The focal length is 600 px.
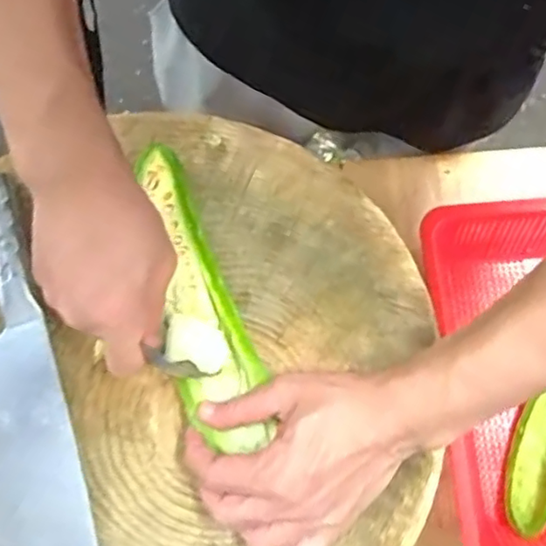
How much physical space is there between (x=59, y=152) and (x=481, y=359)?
10.23 inches

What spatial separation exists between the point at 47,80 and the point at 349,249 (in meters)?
0.239

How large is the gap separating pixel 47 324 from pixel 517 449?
0.413 meters

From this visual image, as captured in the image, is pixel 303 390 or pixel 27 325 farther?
pixel 27 325

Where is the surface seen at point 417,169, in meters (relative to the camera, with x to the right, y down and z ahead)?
(0.149, -0.107, 0.607)

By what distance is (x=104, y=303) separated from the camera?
360 mm

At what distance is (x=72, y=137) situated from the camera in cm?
32.6

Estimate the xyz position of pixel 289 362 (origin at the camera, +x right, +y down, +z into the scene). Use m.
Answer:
(0.013, 0.064, 0.446)

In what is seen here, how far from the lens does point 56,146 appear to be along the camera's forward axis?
32.5 centimetres

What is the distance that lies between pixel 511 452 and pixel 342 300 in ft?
0.786

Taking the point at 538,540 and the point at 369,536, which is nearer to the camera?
the point at 369,536

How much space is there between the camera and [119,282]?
1.186 feet

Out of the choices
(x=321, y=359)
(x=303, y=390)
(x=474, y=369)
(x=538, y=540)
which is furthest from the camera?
(x=538, y=540)

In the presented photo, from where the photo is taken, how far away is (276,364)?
44.8 cm

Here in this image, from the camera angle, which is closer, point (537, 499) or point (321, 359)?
point (321, 359)

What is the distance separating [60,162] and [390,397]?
0.233 meters

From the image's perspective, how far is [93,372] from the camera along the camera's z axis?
1.507 feet

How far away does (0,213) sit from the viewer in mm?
450

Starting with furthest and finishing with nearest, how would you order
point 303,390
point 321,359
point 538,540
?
point 538,540
point 321,359
point 303,390

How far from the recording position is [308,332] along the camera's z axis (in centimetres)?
44.7

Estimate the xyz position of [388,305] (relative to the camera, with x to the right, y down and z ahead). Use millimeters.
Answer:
(85, 23, 443)

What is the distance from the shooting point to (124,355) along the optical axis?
0.378m
